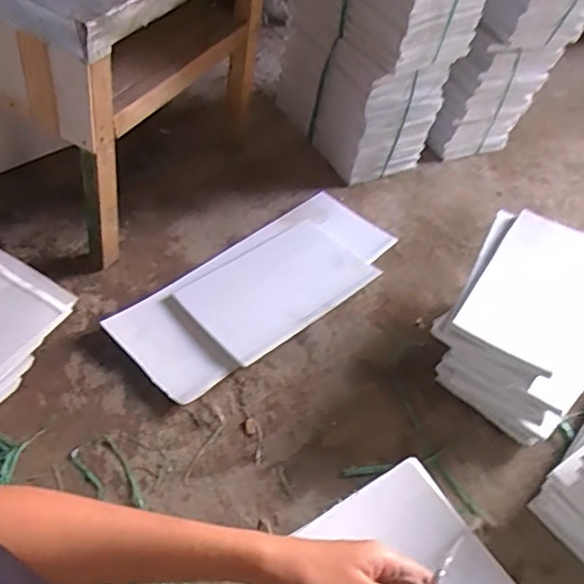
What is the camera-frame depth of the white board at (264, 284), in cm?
88.9
